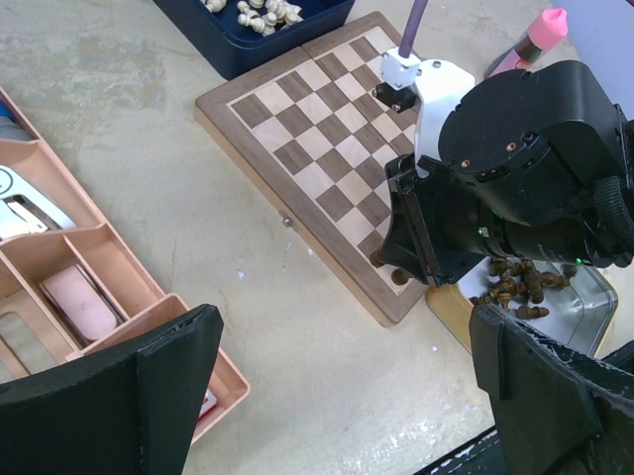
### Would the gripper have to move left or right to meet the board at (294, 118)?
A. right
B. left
B. left

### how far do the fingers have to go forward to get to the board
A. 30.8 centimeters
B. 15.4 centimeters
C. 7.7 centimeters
A. 30.8 centimeters

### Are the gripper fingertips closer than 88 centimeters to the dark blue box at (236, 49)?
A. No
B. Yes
B. Yes

